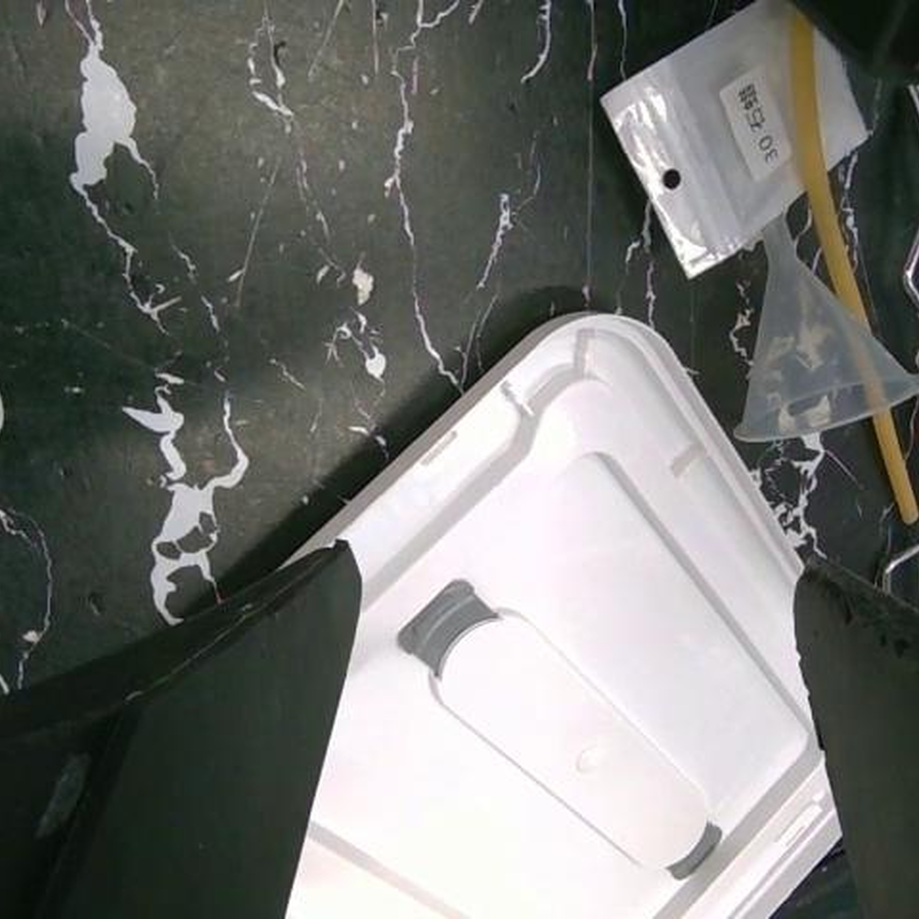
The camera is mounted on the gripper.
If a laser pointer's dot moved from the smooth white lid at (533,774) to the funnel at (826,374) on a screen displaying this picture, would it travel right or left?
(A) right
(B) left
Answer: (A) right
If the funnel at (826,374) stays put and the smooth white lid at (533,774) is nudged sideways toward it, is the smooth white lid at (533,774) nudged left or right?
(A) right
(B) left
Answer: (A) right
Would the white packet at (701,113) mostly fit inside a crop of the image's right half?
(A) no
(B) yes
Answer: (B) yes
